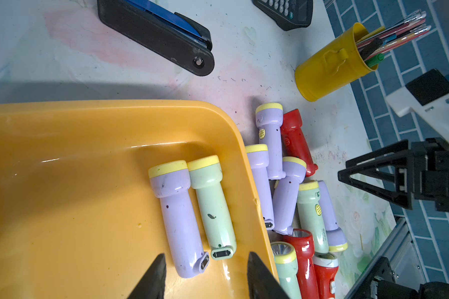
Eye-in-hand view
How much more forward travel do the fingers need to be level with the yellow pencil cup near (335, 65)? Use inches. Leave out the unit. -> 12.0
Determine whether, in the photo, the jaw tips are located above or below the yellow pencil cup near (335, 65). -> below
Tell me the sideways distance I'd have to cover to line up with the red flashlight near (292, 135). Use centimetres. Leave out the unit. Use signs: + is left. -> -16.0
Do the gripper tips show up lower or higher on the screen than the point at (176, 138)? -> lower
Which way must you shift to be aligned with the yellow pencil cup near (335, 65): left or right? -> right
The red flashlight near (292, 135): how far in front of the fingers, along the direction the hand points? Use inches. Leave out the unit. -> 9.2
